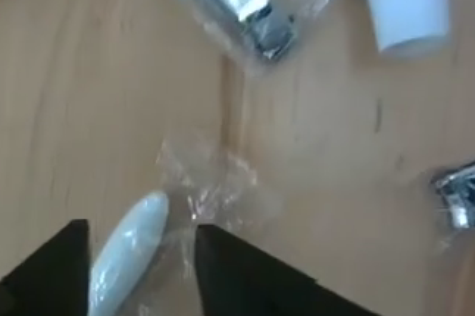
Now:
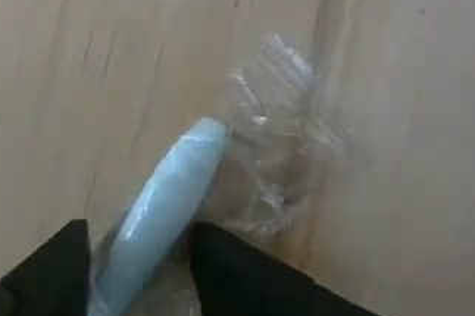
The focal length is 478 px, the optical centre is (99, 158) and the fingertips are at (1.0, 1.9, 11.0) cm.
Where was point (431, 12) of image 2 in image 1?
[302, 138]
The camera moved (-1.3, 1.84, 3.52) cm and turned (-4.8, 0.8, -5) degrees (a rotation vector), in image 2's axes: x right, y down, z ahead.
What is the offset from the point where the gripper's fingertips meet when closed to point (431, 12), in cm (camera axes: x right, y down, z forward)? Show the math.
In image 1: (302, 138)
Lens distortion: small
Corrected for the turn = (302, 138) rotated by (4.8, -0.8, 5) degrees = (298, 115)
Shift in x = 298 - 431 = -133 px
Pixels from centre = 298 - 99 = 199 px
Depth = (focal length * move right - pixels from centre * move ahead) / shift = (478 * (-1.3) - 199 * 3.52) / (-133) = (-621.4 - 700.48) / (-133) = -1321.88 / (-133) = 9.9 cm
Right of the camera = (x - centre x) * depth / focal length = (431 - 99) * 9.9 / 478 = 6.9 cm
Down from the camera = (y - centre y) * depth / focal length = (12 - 158) * 9.9 / 478 = -3.0 cm
From the fingertips = (right, down, depth) - fingertips = (6.9, -3.0, 9.9) - (1.0, 1.9, 11.0) = (5.9, -4.9, -1.1) cm
Is that point where the fingertips would close? no
